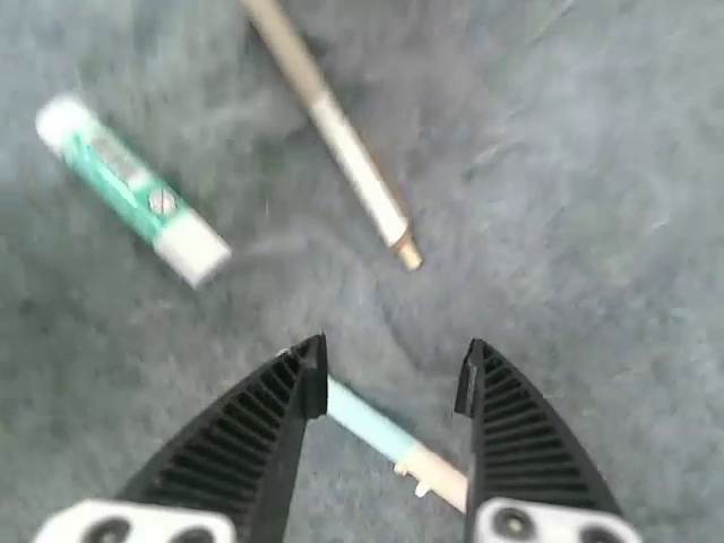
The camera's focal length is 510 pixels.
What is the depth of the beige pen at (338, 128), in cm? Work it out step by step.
Real span: about 1.2 cm
Edges: (322, 138), (349, 122)
Span in the image = sqrt((349 - 322)^2 + (138 - 122)^2) = 31 px
Distance = focal length * real span / span in the image = 510 * 1.2 / 31 = 19.7 cm
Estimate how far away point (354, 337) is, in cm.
20.7
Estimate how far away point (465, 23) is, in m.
0.21
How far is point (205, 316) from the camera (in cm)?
20.3
